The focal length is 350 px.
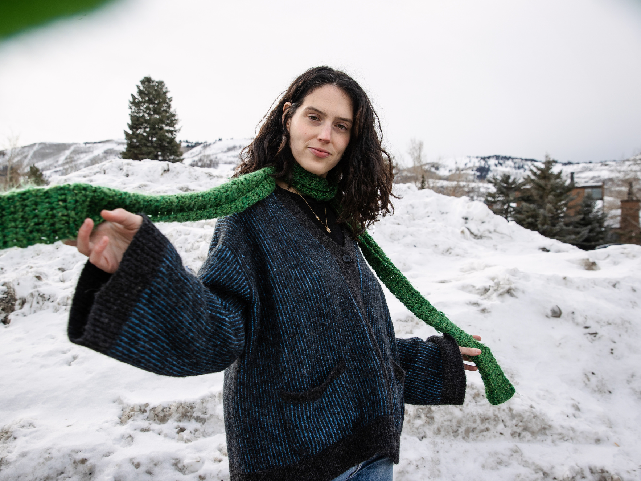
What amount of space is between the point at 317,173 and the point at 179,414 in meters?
2.09

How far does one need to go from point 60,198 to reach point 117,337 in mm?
316

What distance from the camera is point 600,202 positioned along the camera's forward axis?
31678mm

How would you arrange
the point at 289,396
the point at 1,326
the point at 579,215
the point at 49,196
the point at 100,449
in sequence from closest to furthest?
the point at 49,196, the point at 289,396, the point at 100,449, the point at 1,326, the point at 579,215

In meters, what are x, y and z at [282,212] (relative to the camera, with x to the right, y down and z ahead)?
(-0.13, -0.10, 1.21)

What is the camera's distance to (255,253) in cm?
109

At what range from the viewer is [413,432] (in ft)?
8.58

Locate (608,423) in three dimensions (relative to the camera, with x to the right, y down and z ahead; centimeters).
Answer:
(233, 148, 292)

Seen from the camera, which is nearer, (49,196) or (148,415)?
(49,196)

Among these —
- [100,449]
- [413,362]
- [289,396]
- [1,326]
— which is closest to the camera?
[289,396]

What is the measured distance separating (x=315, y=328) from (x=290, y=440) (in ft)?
1.11

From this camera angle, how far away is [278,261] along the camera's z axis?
1.10 m

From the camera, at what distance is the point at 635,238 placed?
18.0 metres

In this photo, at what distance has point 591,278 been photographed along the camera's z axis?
4545mm

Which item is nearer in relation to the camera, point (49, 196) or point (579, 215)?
point (49, 196)

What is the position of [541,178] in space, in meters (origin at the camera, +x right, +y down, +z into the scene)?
(10.59, -2.98, 17.18)

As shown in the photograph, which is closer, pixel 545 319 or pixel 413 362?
pixel 413 362

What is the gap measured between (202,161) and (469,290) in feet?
216

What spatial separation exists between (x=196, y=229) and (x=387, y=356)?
13.4 feet

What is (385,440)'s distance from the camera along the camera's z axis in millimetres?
1186

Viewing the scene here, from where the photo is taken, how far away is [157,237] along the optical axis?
775mm

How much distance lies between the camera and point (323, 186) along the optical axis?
1366 mm

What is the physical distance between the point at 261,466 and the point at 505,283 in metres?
3.84
